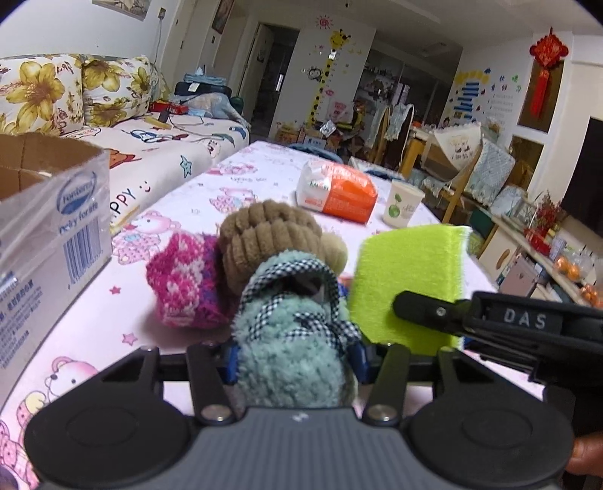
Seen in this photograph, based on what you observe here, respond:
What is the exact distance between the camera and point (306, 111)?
3.442m

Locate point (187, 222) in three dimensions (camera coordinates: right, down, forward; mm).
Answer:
(-126, -48, 300)

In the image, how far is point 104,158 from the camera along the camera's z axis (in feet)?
0.514

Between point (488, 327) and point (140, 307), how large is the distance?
0.214 metres

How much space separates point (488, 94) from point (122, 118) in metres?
2.910

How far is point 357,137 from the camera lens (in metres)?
3.585

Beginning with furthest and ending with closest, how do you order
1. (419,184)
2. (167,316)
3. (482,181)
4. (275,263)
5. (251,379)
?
1. (419,184)
2. (482,181)
3. (167,316)
4. (275,263)
5. (251,379)

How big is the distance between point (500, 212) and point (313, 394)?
1998mm

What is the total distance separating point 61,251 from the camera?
133 mm

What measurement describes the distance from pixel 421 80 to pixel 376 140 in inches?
95.33

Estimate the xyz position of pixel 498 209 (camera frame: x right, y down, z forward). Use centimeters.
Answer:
(137.1, -38.3, 156.5)

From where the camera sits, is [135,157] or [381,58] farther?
[381,58]

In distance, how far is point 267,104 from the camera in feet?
12.850

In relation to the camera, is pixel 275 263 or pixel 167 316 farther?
pixel 167 316

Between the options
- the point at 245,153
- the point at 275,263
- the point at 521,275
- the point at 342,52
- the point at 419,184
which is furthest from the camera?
the point at 342,52

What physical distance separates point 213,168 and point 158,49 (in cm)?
178.3

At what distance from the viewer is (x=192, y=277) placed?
156 millimetres

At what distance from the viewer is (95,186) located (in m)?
0.154

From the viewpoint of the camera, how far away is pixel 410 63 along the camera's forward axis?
3.199 metres

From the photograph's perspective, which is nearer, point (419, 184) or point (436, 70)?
point (419, 184)

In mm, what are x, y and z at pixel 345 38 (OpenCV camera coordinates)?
(610, -3008, 2804)

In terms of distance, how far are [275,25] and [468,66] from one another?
2.501 metres

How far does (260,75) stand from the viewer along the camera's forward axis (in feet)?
11.964
